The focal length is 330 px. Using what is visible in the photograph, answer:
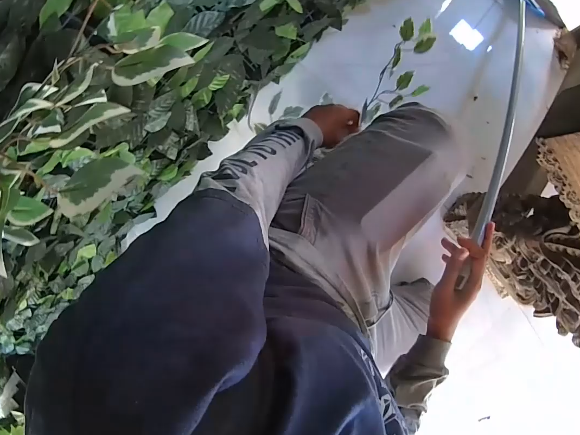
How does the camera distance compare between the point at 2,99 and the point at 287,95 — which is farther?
the point at 287,95

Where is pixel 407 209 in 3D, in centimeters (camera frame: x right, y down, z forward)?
(15.6, -0.9, 42.1)

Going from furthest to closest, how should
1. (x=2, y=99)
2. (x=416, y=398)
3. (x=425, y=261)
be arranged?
(x=425, y=261) > (x=416, y=398) > (x=2, y=99)

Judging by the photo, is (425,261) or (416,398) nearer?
(416,398)

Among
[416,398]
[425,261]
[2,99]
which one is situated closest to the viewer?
[2,99]

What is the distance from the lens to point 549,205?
1.280 feet

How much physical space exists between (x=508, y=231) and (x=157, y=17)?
1.863ft

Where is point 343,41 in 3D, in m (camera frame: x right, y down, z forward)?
(0.147, -0.435, 0.746)

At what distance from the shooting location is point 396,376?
1.327 ft

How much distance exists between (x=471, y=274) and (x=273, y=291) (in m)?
0.274

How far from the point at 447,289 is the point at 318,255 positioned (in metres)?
0.189

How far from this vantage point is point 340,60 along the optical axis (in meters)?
0.760

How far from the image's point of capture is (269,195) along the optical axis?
391 mm

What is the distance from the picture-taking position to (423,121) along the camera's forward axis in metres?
0.441

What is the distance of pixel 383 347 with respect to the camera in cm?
52.4

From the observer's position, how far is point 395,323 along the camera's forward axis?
53.1 centimetres

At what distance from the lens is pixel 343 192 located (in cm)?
42.1

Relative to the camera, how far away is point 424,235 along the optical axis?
746 millimetres

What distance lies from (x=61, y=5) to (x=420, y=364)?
565mm

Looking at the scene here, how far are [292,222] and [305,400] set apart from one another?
0.294 m

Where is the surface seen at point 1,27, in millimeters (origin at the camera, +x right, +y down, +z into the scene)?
(-211, -143, 147)

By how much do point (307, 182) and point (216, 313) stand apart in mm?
315

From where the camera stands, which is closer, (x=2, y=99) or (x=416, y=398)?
(x=2, y=99)
